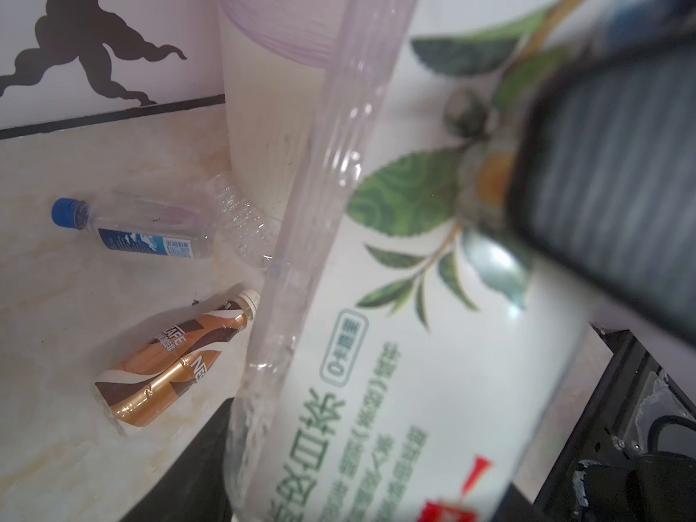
Operator: Which is farther from the spot the photo was taken from, point (272, 51) or point (96, 27)?
Robot: point (96, 27)
Operator: Estimate the camera's range to point (47, 69). [inches]
Robot: about 13.5 inches
Operator: I need the actual distance from point (28, 408) to point (272, 51), not the on-screen one. [inches]
Robot: about 14.4 inches
Operator: How far does point (32, 199) lie from the point of view of this shot in inches?
Robot: about 12.4 inches
